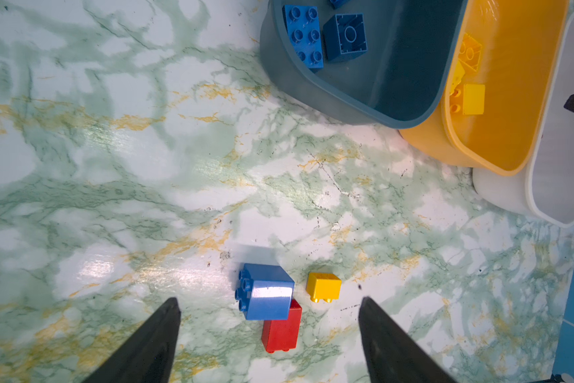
Of the blue brick @ x=266, y=286 and the yellow lego @ x=324, y=283, the fingertips are closer to the blue brick.
From the wrist cam's viewpoint, getting the tool on the small red lego @ x=279, y=337 means going down.
To be level with the small red lego @ x=279, y=337, the gripper must still advance 2.6 inches.
Relative to the jaws, the side-to-side position of the small red lego @ x=279, y=337 is 0.5 inches right.
